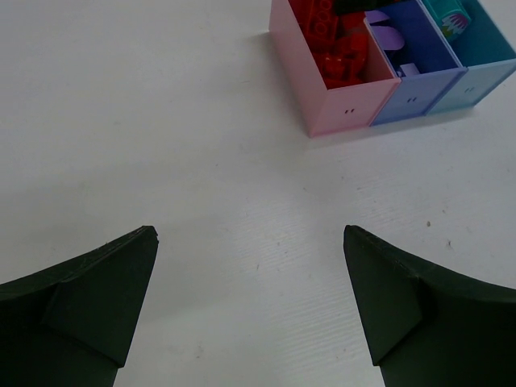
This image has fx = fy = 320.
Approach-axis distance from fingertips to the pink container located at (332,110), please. 17.9 cm
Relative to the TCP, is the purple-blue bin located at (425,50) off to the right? yep
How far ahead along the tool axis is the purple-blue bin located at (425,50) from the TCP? 26.3 cm
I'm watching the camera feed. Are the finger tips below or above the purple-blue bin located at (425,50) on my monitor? below
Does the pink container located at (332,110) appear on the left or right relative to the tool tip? right
